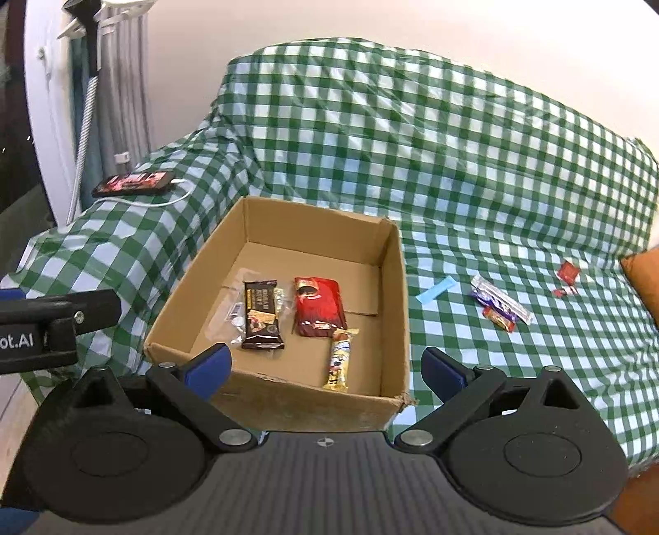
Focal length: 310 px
Input: Tell me how far into the scene the point at (120, 70) sits, measured from the camera. Answer in m. Roughly is fine.
Output: Maybe 0.63 metres.
Input: Of the point at (392, 121) and the point at (177, 215), which one is farther from the camera?
Output: The farther one is the point at (392, 121).
Input: the depth at the point at (136, 59), in m? Roughly is fine.
Output: Approximately 0.68 metres.
Input: As seen in the photo, which lies farther from the camera: the point at (184, 397) or the point at (167, 256)?
Output: It would be the point at (167, 256).
